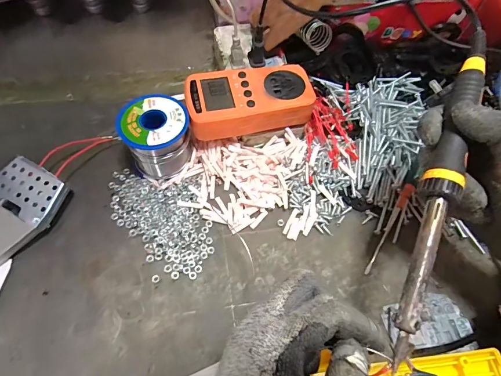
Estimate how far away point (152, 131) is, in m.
0.301
